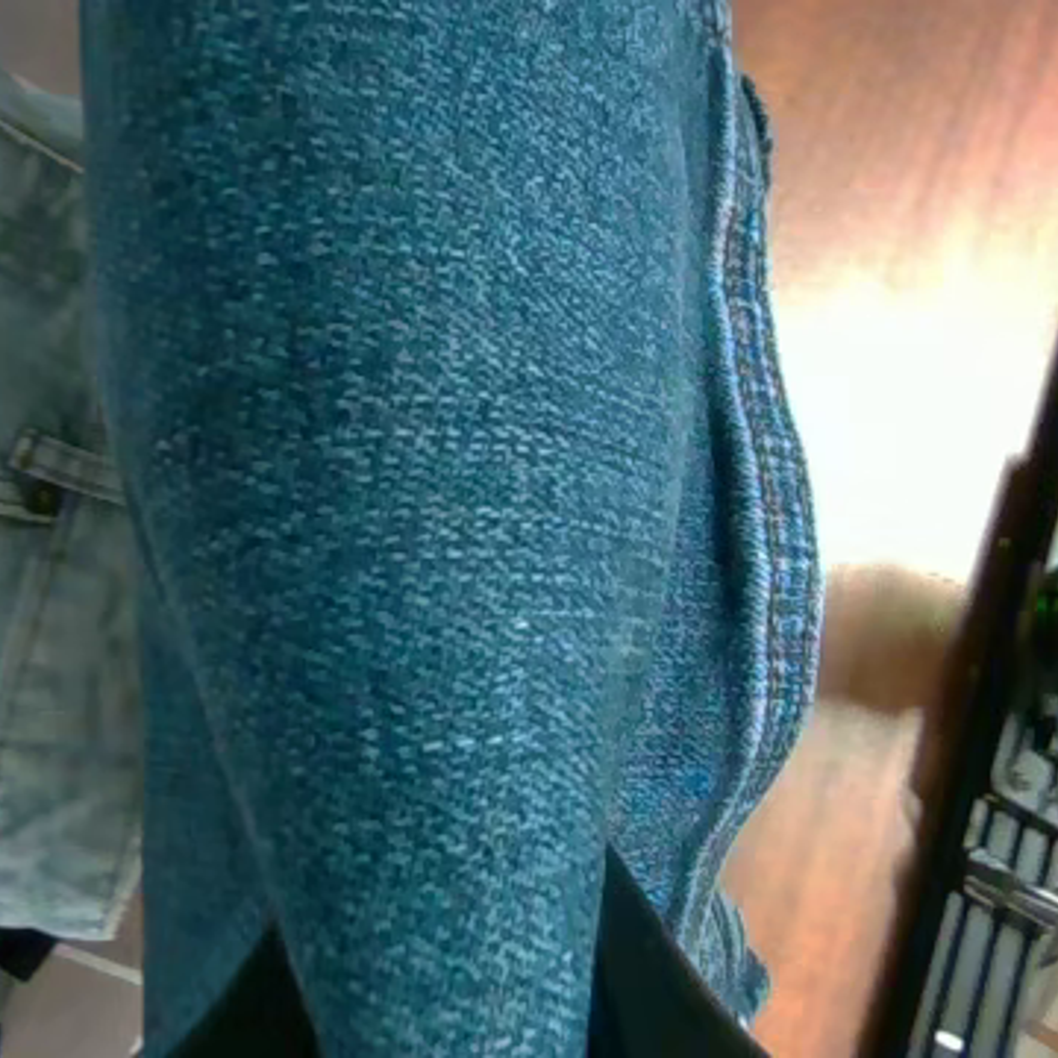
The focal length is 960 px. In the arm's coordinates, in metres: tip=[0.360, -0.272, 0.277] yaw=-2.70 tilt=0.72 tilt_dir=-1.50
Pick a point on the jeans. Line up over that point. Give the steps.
Jeans: at (456, 445)
Where the gripper would land: (278, 778)
Error right in the image ≈ -0.010 m, after correcting for the viewing angle (in raw pixels, the point is right of the landing spot)
Error up in the image ≈ 0.036 m
Image right, in the arm's axes = (cos(yaw), sin(yaw)) = (cos(-2.70), sin(-2.70)) = (-0.904, -0.427)
Image up, in the arm's axes = (-sin(yaw), cos(yaw)) = (0.427, -0.904)
Move = error right * image right + error up * image up = -0.010 * (-0.904, -0.427) + 0.036 * (0.427, -0.904) = (0.024, -0.028) m
Goal = tip + move = (0.360, -0.272) + (0.024, -0.028) = (0.384, -0.300) m
Length of the move = sqrt(0.024^2 + (-0.028)^2) = 0.037 m
Lined up before moving (within 0.02 m)? 0.037 >= 0.02, so no
